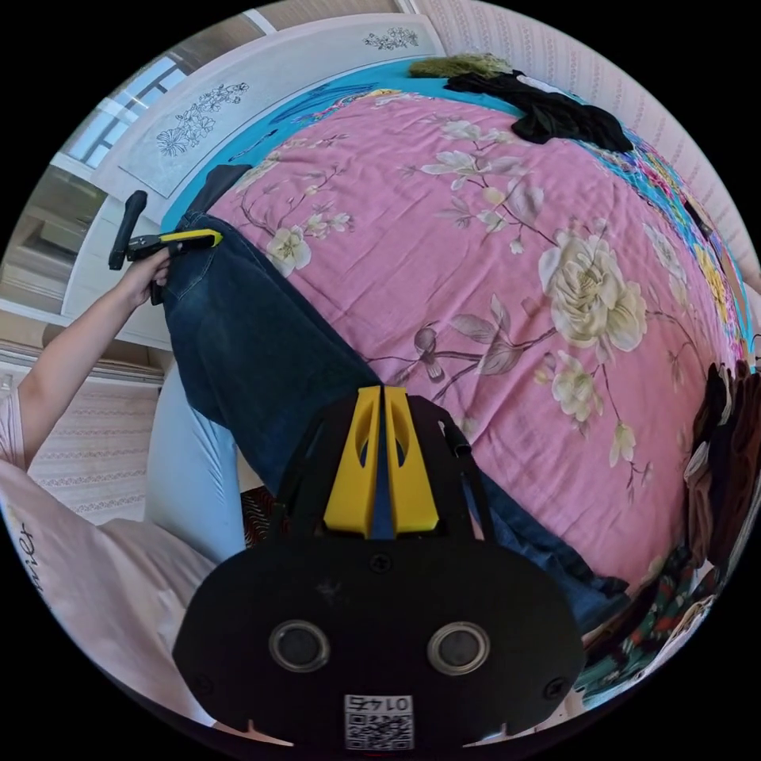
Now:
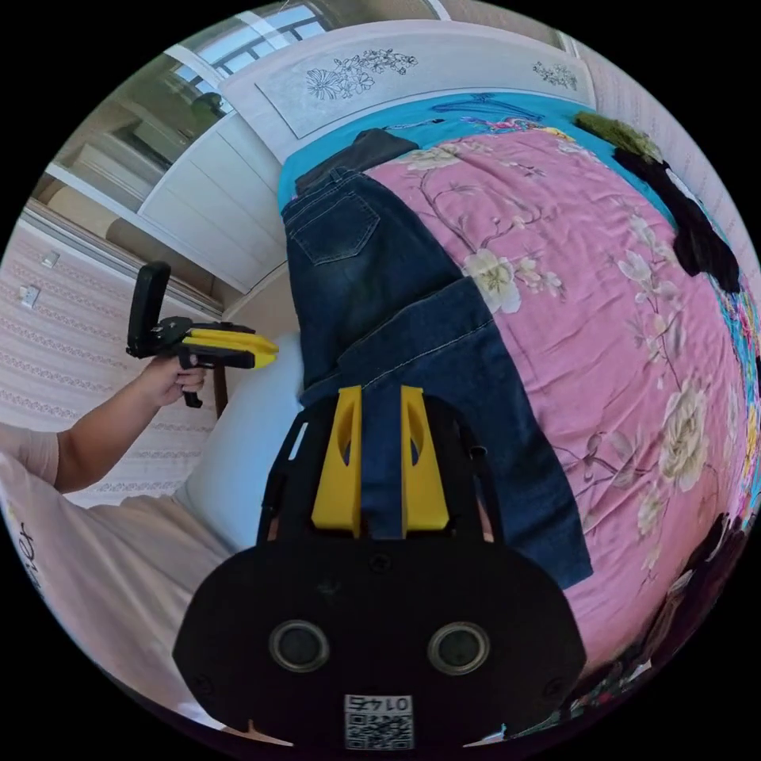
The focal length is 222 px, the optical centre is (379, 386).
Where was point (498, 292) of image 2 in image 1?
[292, 256]
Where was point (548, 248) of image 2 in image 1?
[338, 196]
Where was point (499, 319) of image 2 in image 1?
[295, 276]
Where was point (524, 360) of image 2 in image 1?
[321, 298]
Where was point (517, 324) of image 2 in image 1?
[309, 272]
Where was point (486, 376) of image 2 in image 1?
[288, 327]
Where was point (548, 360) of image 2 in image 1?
[344, 286]
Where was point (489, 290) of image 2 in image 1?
[285, 258]
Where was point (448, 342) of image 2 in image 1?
[254, 316]
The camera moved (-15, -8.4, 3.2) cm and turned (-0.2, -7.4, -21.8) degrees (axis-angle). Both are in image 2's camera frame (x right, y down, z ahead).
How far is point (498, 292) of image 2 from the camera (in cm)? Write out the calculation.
In image 1: (292, 256)
Lens distortion: too large to triangulate
Depth ≈ 22.5 cm
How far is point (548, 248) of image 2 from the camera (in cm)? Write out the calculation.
In image 1: (338, 196)
Lens distortion: too large to triangulate
Depth ≈ 21.2 cm
